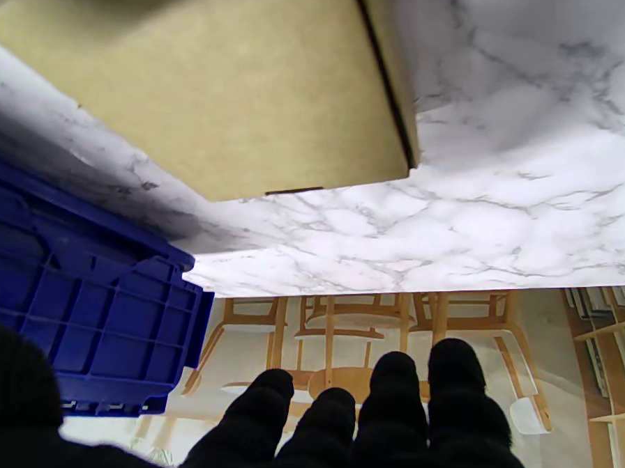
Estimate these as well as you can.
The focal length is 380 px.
The distance from the camera to the blue box wall seen at (68, 308) is 22.2 centimetres.
Along the viewing axis, the spot at pixel (139, 288) lies beyond the spot at pixel (510, 62) by 12.5 centimetres.
Relative to the camera, the spot at pixel (546, 308) sits at a depth of 61.0 centimetres.
By my estimate, the spot at pixel (61, 87) is 12.5 centimetres from the camera.
From the viewpoint of this photo, the spot at pixel (65, 337) is 21.9 centimetres away.
The camera's distance to the spot at pixel (563, 199) comes out to 22.4 centimetres.
distance from the blue box wall seen at (68, 308) to the spot at pixel (94, 258) is roughly 3.3 centimetres
Measured from the camera, the spot at pixel (94, 258) is 23.6 centimetres away.
